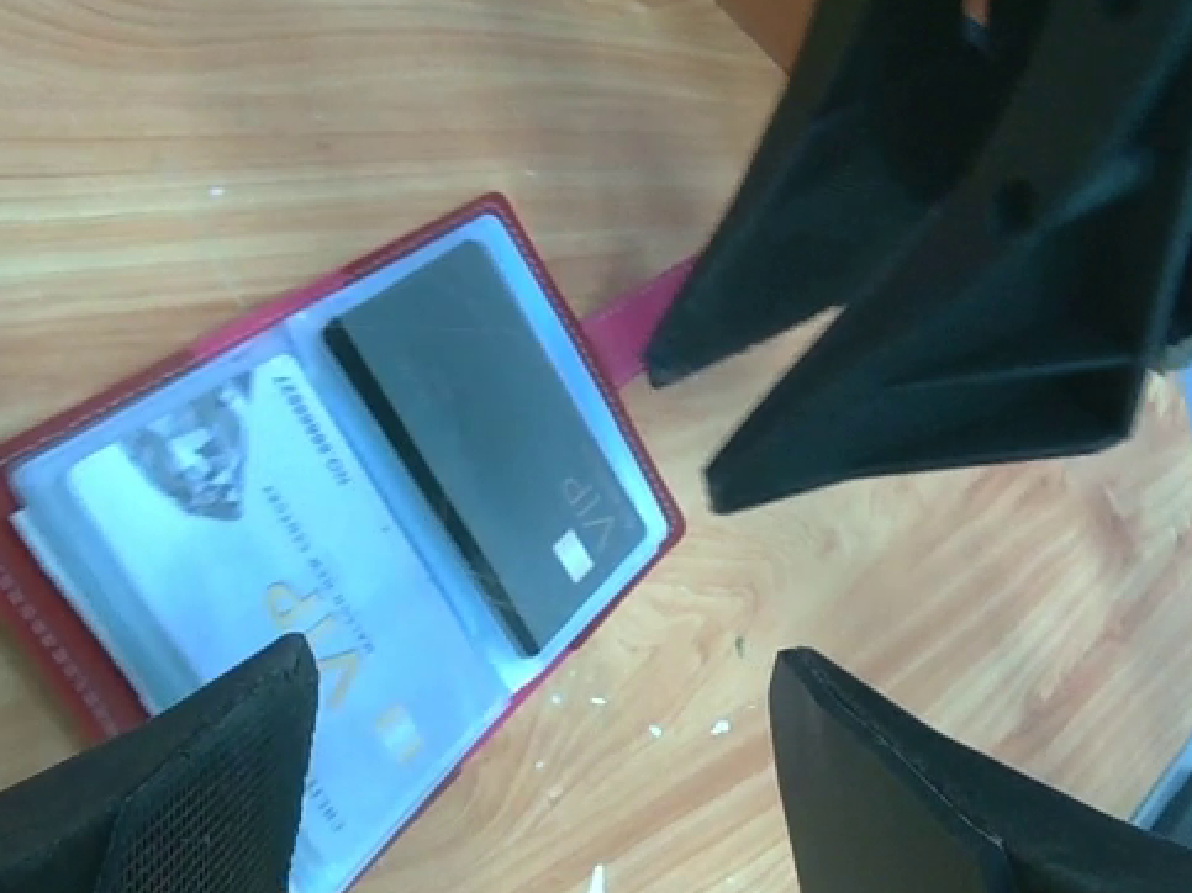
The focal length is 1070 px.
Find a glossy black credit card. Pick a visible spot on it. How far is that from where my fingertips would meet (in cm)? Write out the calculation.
Where the fingertips would meet: at (546, 664), depth ≈ 14.9 cm
Glossy black credit card: at (435, 346), depth ≈ 23.6 cm
Ahead = object depth - fingertip depth = 23.6 - 14.9 = 8.7 cm
Right of the fingertips ≈ -2.5 cm
Down from the fingertips ≈ -5.9 cm
Distance = √(ahead² + right² + down²) = √(8.7² + (-2.5)² + (-5.9)²) = 10.8 cm
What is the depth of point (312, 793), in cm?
19.6
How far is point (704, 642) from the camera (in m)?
0.297
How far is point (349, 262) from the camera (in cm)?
24.0
